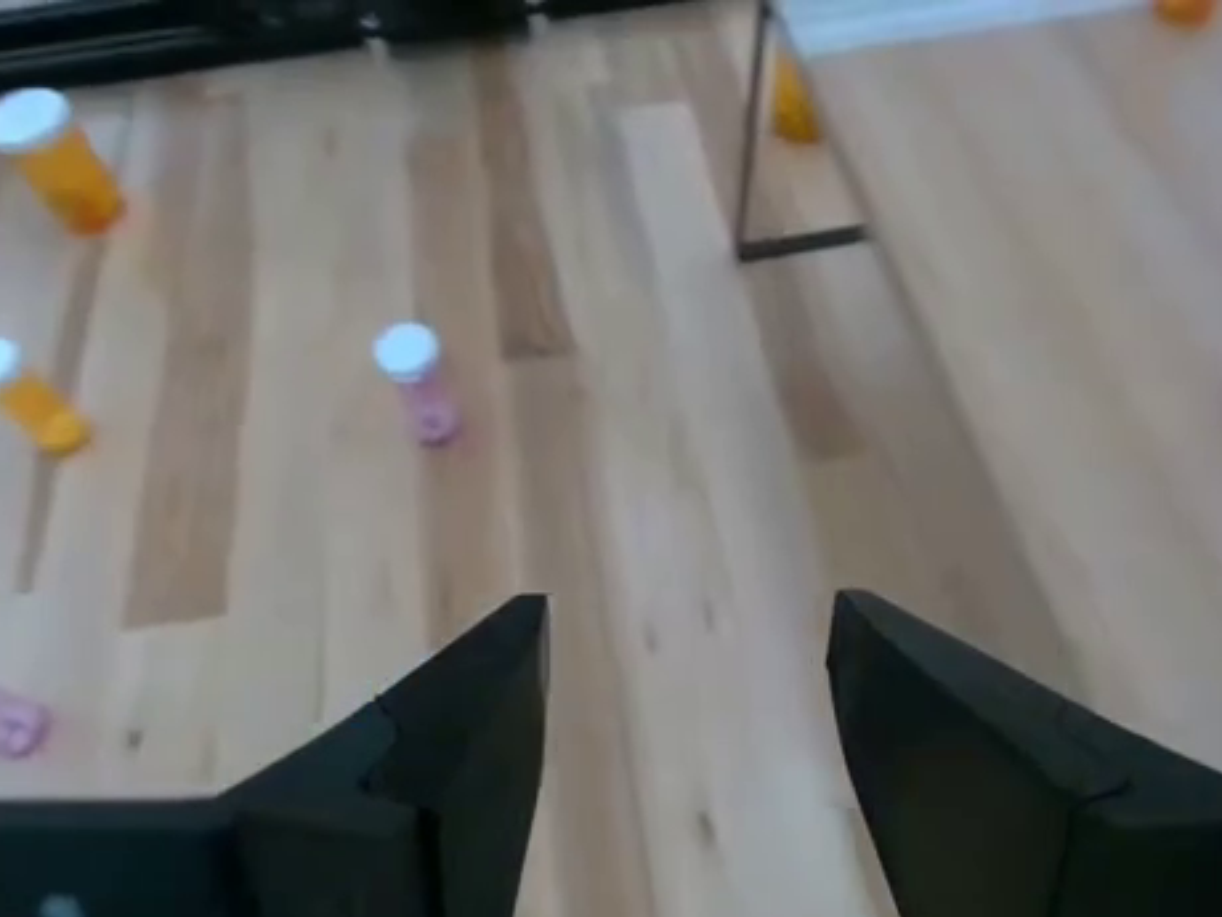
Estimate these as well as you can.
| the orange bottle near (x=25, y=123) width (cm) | 4.2 |
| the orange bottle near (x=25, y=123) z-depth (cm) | 46.0 |
